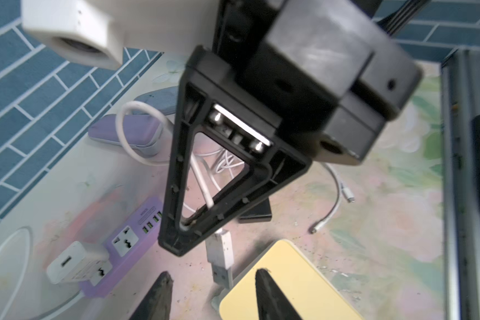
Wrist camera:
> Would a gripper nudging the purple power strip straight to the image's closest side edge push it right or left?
left
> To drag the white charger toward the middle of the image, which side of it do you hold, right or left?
right
